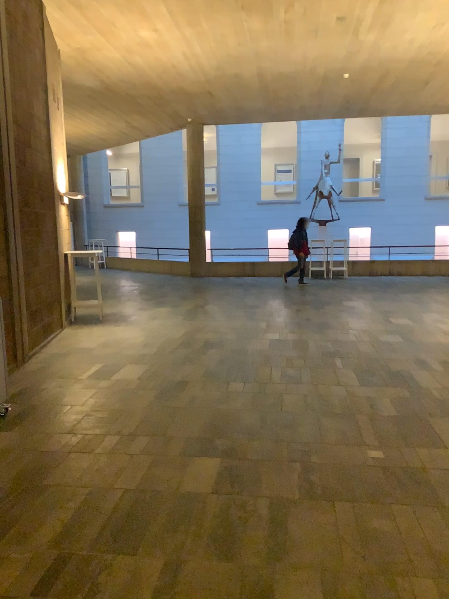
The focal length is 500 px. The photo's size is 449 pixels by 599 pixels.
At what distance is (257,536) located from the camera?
8.14 feet

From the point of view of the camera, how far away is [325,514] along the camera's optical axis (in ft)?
8.69

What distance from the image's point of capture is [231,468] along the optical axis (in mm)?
3197

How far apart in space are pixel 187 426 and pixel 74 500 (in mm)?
1208

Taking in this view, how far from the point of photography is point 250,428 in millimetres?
3830

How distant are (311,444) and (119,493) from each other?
1.38 metres

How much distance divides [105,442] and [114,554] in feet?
4.22

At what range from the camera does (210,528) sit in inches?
100

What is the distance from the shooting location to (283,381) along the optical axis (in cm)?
493

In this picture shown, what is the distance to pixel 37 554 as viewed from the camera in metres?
2.37

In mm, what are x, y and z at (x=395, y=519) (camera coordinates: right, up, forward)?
(902, -1189, 2607)

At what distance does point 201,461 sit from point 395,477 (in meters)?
1.23

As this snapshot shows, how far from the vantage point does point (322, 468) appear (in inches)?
125

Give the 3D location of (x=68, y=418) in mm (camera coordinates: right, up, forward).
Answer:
(-1261, -1019, 4020)

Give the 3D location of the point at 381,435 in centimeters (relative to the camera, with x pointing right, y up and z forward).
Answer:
(116, -105, 365)

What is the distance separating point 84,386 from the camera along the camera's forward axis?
15.8ft
